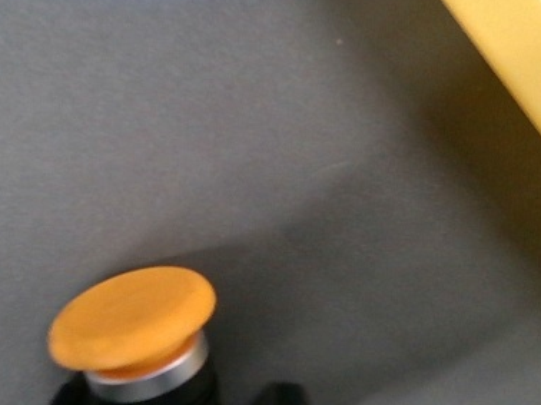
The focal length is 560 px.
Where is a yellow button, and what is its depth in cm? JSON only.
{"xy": [125, 328], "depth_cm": 11.2}
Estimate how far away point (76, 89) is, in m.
0.126
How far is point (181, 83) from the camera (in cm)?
12.8
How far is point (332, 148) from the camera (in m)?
0.135
